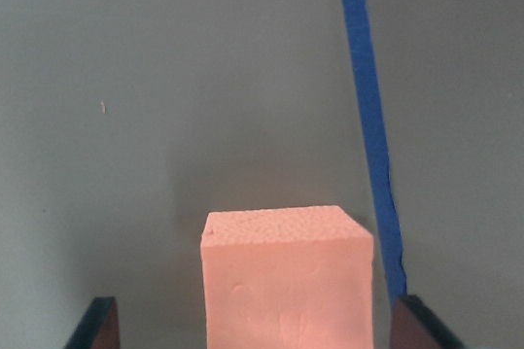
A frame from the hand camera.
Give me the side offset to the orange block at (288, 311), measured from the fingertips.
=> 12 mm right, more or less.
